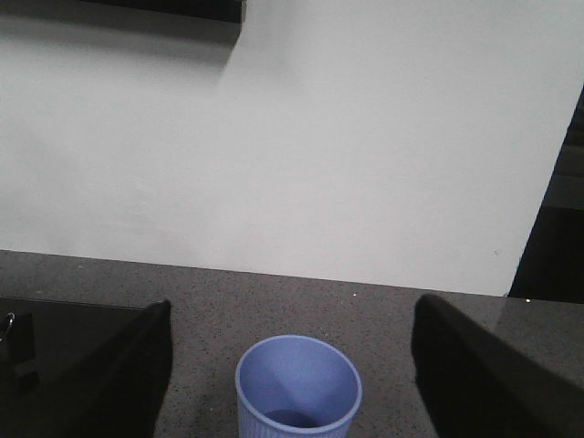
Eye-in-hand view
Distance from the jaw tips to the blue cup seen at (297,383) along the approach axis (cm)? 16.9 cm
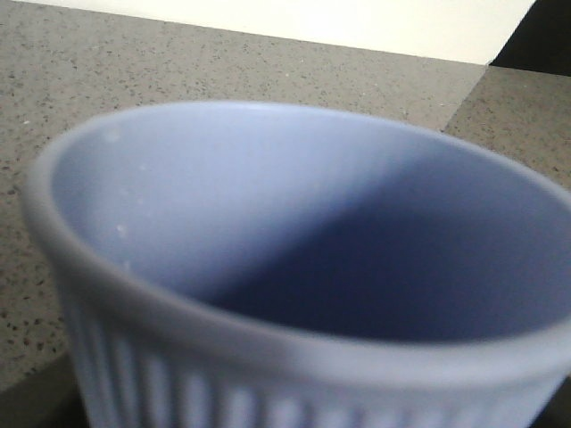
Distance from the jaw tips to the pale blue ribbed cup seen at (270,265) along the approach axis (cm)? 0.7 cm
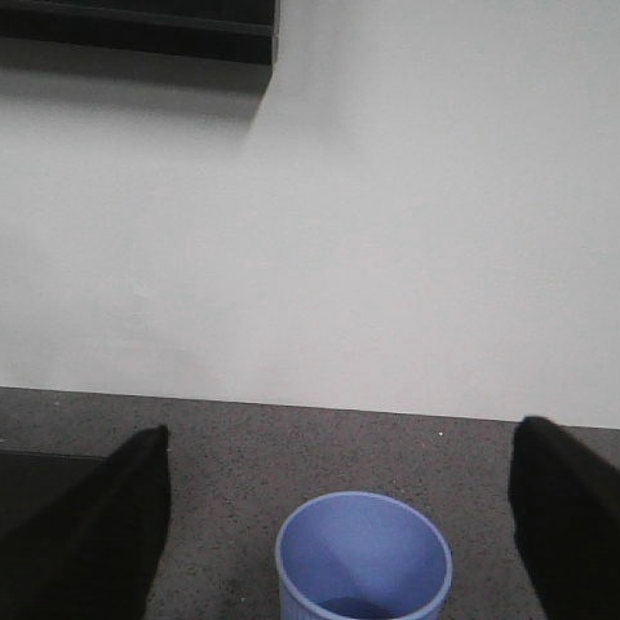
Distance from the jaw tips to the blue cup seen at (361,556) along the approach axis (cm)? 16.8 cm
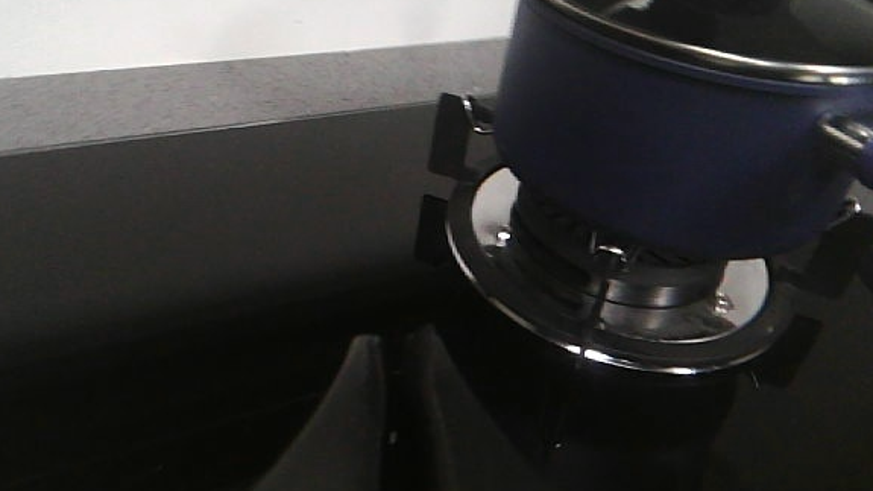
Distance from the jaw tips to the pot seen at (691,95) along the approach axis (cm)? 14.8 cm
